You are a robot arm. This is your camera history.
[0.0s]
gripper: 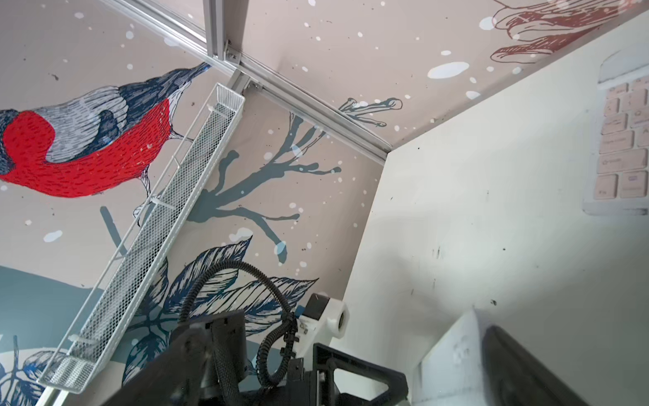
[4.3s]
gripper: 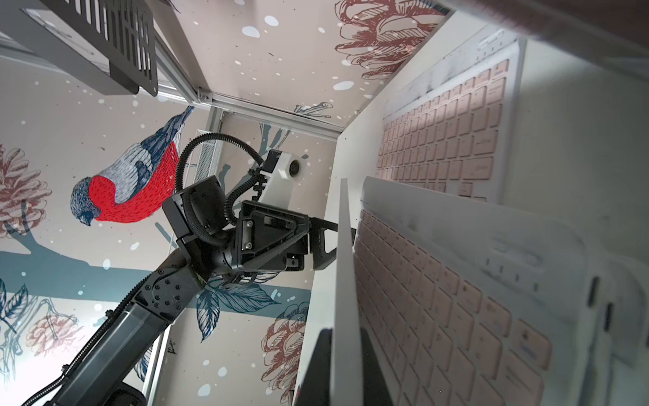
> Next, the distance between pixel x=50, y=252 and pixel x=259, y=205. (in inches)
Roughly 31.7in
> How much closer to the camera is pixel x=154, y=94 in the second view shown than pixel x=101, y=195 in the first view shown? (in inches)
4.8in
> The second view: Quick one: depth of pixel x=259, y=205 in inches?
Roughly 11.7in
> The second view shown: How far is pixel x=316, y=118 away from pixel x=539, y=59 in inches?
Roughly 27.6in
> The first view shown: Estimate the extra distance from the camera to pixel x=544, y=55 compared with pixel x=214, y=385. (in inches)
Roughly 2.5in
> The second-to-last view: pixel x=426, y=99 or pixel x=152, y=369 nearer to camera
Pixel x=152, y=369
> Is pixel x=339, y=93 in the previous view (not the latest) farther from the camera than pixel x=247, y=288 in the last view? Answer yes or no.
No
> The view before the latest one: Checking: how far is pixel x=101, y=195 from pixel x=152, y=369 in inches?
Roughly 22.1in
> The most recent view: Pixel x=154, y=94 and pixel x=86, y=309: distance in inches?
Roughly 26.8in
